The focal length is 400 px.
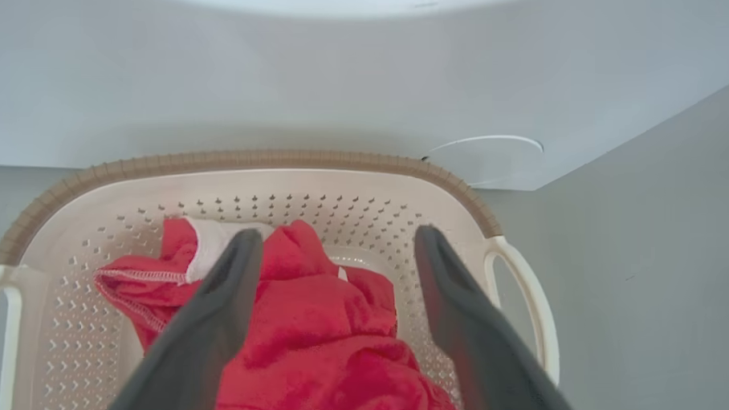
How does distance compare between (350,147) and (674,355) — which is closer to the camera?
(350,147)

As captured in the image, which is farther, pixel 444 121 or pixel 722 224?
pixel 722 224

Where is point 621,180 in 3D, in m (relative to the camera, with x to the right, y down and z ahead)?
(0.318, -0.031, 0.502)

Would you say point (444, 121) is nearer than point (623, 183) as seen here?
Yes

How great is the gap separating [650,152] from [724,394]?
0.945 ft

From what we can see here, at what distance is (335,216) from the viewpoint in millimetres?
286

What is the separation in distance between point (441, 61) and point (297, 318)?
0.555ft

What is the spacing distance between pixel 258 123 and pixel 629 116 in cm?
24.9

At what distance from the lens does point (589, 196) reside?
1.572 feet

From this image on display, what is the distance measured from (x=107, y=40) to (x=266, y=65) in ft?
0.234

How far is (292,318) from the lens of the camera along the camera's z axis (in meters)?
0.241

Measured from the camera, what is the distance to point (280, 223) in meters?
0.279

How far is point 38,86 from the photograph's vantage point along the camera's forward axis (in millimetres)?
184

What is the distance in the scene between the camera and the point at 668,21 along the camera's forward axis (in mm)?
180

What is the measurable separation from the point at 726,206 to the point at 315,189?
0.586m

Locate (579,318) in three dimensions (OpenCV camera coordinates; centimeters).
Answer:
(21.9, 11.5, 42.1)

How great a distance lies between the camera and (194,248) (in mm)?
243

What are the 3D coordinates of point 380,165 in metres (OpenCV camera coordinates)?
(0.010, -0.025, 0.250)

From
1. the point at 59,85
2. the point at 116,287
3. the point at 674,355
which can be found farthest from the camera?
the point at 674,355

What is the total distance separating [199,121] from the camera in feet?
0.760

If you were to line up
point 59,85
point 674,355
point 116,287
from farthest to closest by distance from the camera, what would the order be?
point 674,355 → point 116,287 → point 59,85

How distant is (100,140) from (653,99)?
14.10 inches

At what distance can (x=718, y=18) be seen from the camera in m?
0.182
